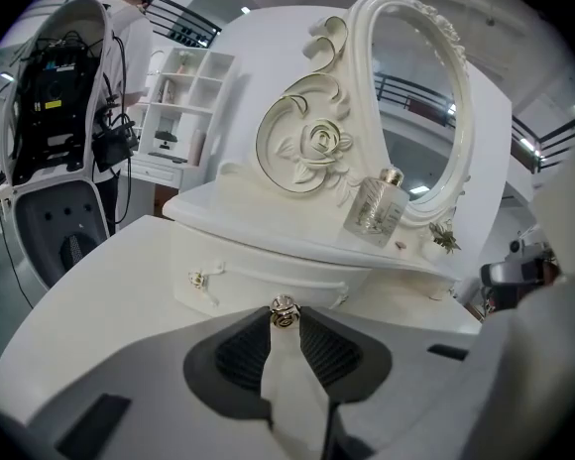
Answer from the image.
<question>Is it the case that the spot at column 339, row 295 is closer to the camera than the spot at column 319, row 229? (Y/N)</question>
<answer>Y</answer>
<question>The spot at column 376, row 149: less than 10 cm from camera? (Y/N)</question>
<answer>N</answer>
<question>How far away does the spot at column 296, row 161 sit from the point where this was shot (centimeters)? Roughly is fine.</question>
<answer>about 20 cm</answer>
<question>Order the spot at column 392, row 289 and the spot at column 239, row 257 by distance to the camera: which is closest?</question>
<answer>the spot at column 239, row 257</answer>
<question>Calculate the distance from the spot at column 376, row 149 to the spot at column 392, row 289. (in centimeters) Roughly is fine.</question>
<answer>about 29 cm</answer>
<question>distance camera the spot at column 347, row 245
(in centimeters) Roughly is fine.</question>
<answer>about 14 cm</answer>
